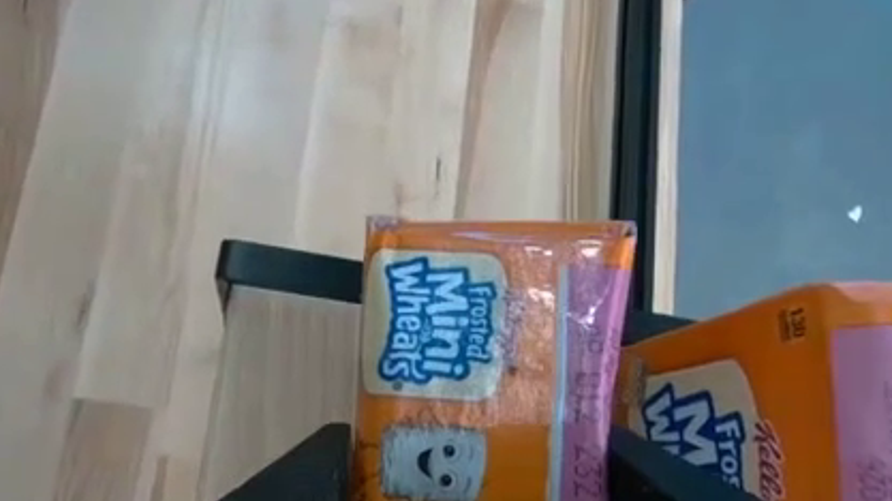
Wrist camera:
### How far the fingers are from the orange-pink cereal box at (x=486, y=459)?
17 mm

